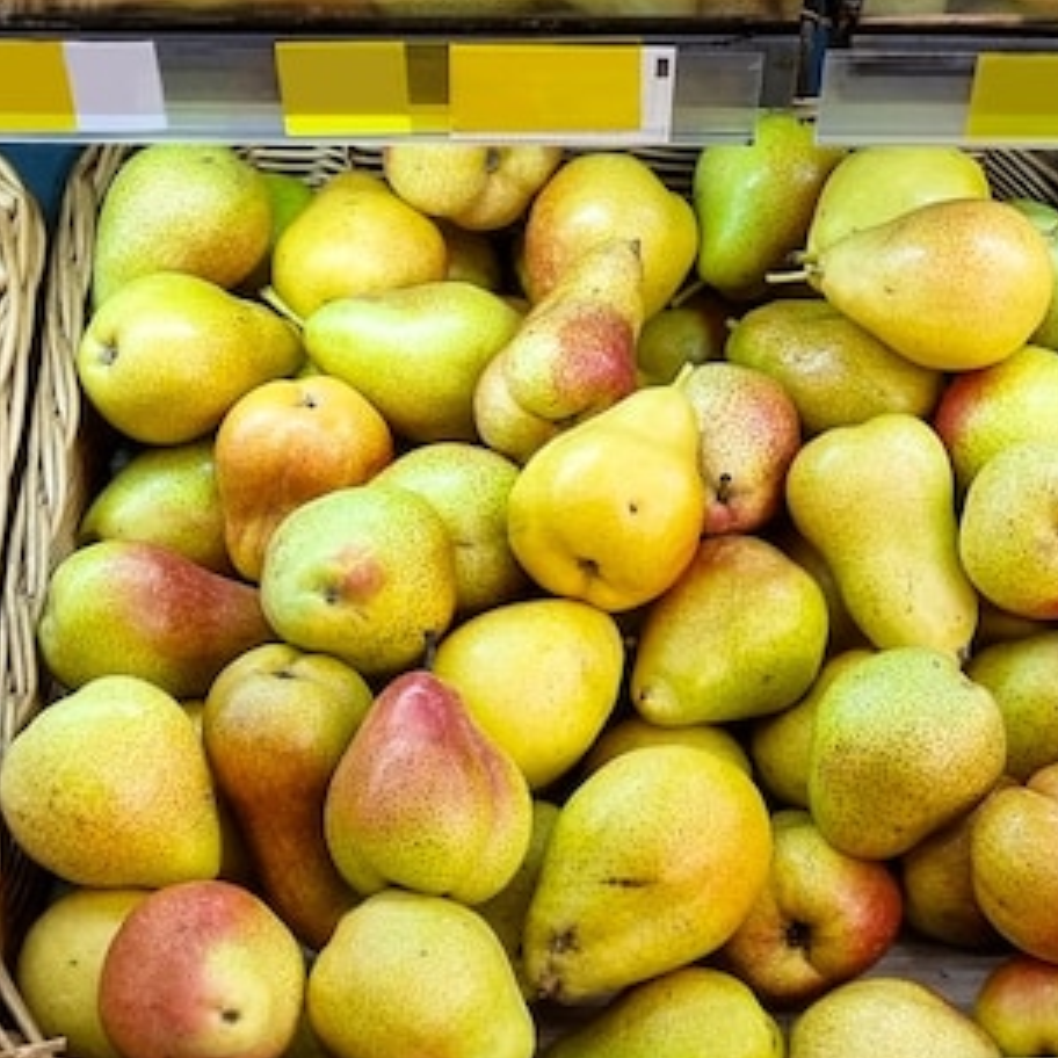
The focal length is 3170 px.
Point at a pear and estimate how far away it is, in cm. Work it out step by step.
Position in the image: (287, 770)
Edge pixels: (273, 642), (304, 941)
Apparent size = √((304 − 273)² + (941 − 642)²) = 301 px
True size ≈ 9.9 cm
Distance = focal length × true size / apparent size = 3170 × 9.9 / 301 = 104.3 cm
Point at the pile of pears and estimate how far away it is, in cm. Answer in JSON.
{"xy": [593, 624], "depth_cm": 107.8}
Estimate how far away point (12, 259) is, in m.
1.183
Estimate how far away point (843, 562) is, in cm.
110.5
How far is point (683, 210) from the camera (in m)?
1.195
